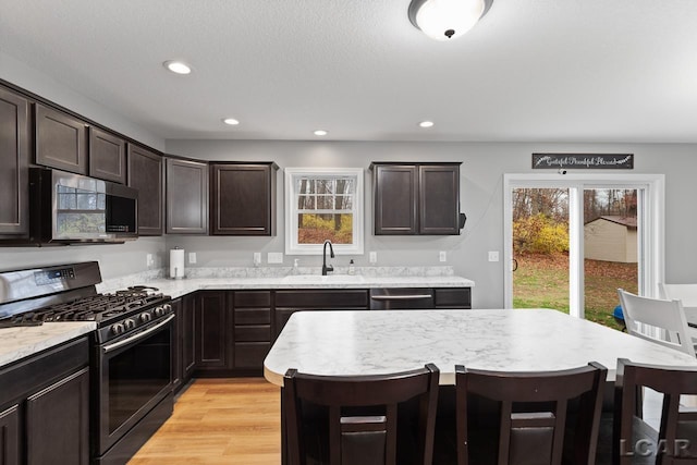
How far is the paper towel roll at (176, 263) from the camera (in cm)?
364.6
